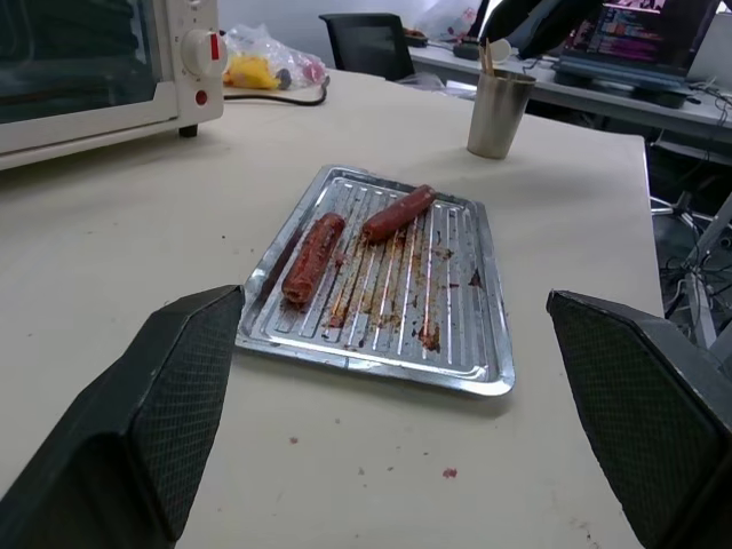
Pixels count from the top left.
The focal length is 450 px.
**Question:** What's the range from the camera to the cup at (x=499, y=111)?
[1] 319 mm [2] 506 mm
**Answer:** 2

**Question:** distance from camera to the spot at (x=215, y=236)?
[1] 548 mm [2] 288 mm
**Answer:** 2

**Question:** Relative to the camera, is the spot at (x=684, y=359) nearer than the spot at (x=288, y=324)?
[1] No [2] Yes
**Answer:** 2

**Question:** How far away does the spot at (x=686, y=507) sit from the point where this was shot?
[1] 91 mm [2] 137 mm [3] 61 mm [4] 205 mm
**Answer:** 3

